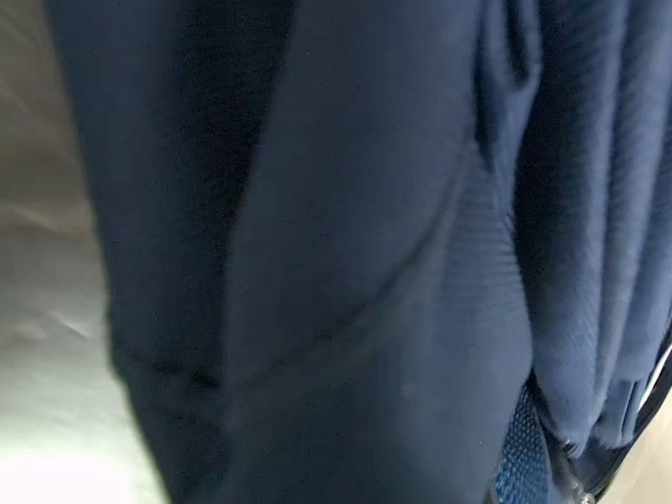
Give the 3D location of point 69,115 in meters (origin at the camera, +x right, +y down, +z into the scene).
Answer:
(-0.049, -0.025, 0.096)

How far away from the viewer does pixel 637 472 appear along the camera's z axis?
2.141ft

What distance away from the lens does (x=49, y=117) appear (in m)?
0.095

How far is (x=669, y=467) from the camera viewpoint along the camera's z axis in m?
0.629

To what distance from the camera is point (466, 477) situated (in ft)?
0.242

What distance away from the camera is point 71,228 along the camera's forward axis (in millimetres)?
103

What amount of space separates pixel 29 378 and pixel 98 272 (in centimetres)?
2.1

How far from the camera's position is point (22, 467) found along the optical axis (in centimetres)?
11.1

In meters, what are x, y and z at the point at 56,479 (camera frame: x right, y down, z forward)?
(-0.056, 0.044, 0.116)

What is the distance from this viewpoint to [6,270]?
3.87 inches

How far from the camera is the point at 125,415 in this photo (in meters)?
0.121

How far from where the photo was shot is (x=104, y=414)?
0.118 meters

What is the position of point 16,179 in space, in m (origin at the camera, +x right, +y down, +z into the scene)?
(-0.056, -0.013, 0.095)
